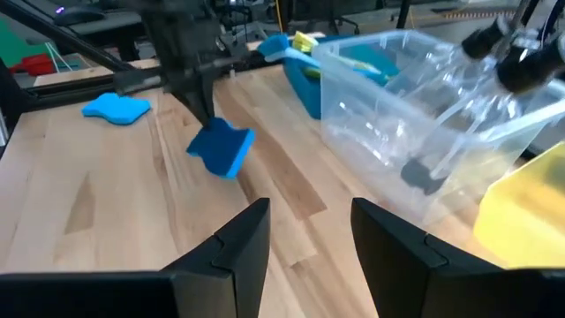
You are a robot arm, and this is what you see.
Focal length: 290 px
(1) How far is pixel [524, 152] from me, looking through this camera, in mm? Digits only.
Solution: 432
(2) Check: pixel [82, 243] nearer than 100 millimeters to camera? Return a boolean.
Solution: False
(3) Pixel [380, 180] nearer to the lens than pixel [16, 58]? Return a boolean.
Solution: True
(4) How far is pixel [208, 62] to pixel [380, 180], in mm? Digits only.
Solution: 272
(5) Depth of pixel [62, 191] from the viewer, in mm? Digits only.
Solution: 384
